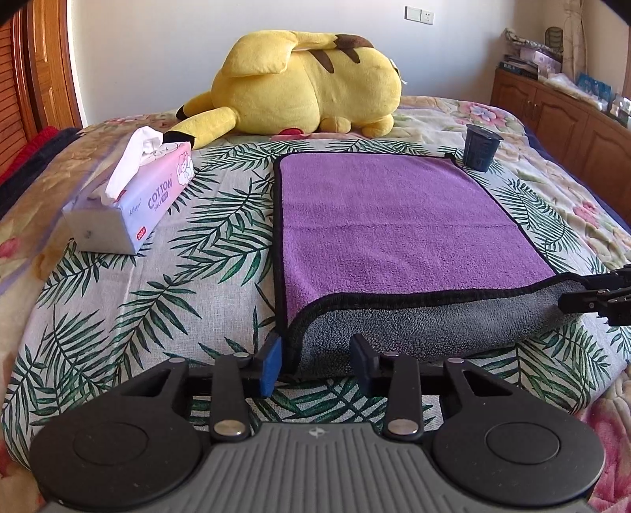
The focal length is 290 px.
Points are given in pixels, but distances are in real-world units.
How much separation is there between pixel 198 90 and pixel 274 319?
5.130 feet

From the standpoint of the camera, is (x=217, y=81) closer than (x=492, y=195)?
No

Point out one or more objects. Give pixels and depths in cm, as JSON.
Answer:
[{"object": "leaf-print cloth", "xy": [221, 253], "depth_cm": 23.8}, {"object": "towel", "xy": [394, 221], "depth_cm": 27.8}, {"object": "tissue box", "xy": [130, 197], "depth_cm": 21.4}]

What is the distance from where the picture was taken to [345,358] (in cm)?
16.0

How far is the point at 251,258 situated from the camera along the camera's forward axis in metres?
0.235

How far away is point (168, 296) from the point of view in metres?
0.200

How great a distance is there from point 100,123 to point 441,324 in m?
0.923

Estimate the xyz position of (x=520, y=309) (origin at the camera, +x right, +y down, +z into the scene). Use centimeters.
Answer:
(16.0, 2.8, 19.2)

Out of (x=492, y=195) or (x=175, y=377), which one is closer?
(x=175, y=377)

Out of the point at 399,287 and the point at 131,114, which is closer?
the point at 399,287

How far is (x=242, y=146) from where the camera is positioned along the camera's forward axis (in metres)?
0.418

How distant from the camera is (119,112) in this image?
3.912 ft

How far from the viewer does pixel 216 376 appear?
3.26 inches

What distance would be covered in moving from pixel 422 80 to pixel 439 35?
32.2 cm

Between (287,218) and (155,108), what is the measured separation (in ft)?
5.133

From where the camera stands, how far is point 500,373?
6.48 inches

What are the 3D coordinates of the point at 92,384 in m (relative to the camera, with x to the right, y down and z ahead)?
(-0.152, 0.075, 0.144)

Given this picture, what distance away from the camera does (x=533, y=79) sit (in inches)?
40.12
